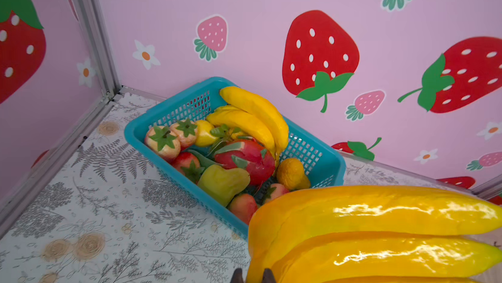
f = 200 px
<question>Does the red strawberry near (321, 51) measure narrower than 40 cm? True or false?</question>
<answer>true</answer>
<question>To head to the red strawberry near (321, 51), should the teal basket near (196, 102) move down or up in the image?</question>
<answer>up</answer>
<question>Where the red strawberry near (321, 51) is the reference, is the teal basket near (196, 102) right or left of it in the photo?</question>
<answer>left</answer>
